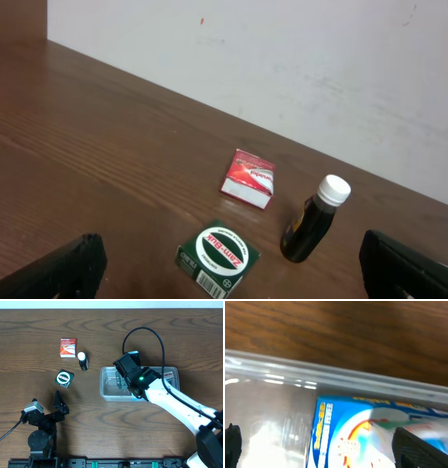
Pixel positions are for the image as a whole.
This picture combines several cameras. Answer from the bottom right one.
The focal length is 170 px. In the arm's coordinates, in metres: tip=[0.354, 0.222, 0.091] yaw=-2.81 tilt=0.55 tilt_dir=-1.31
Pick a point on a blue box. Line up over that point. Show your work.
Blue box: pixel (360, 437)
Where the gripper would land: (313, 423)
Gap right in the picture ≈ 0.045 m
Gap up in the picture ≈ -0.012 m
Picture right, in the arm's axes = (cos(yaw), sin(yaw)) = (cos(-2.81), sin(-2.81)) = (-0.946, -0.326)
Picture up, in the arm's axes = (-sin(yaw), cos(yaw)) = (0.326, -0.946)
Move = gap right * picture right + gap up * picture up = 0.045 * (-0.946, -0.326) + (-0.012) * (0.326, -0.946) = (-0.046, -0.003) m
Goal = tip + move = (0.354, 0.222) + (-0.046, -0.003) = (0.308, 0.219) m
Distance to move = sqrt((-0.046)^2 + (-0.003)^2) = 0.046 m
Lined up already (within 0.02 m)? 0.046 >= 0.02, so no
